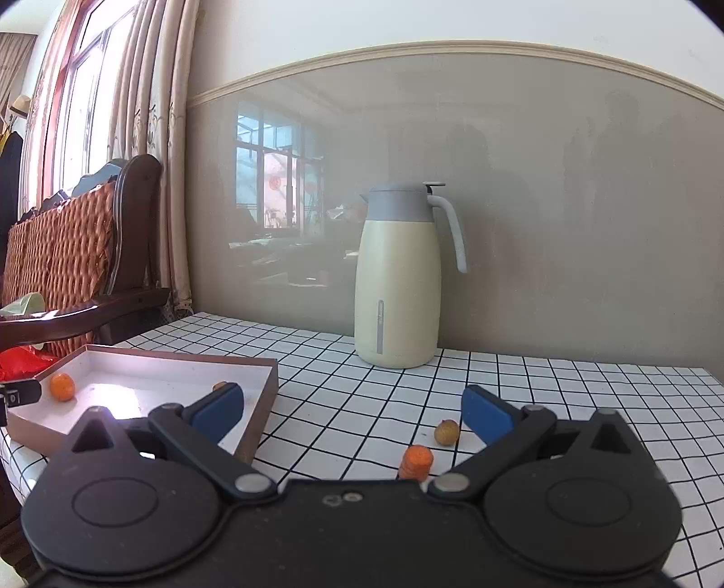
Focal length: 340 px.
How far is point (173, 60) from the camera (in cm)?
62.6
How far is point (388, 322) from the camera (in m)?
0.48
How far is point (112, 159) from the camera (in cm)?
73.8
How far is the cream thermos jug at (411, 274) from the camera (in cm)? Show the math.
Real size ≈ 27.0 cm
Endpoints: (406, 368), (416, 183)
Size in pixels = √((416 - 406)² + (368 - 183)²) = 185 px
Distance from the camera = focal length × real size / size in pixels = 340 × 27.0 / 185 = 49.6 cm
